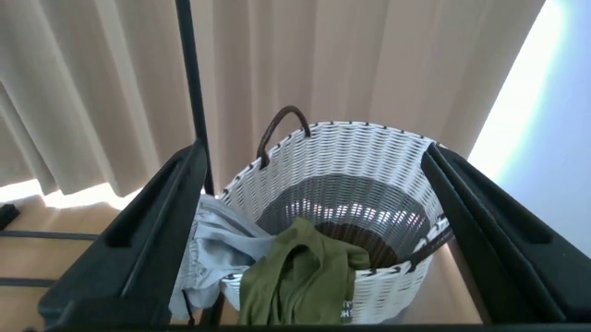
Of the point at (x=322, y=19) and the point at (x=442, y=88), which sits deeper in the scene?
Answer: The point at (x=442, y=88)
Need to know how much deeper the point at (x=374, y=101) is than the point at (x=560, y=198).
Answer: Around 25.6 centimeters
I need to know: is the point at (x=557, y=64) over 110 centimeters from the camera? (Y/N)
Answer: N
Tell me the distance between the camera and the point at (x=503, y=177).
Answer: Around 75.2 centimeters
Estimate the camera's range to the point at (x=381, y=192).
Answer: Around 75.1 centimeters
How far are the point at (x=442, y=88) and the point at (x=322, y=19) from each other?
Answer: Around 39.9 centimeters
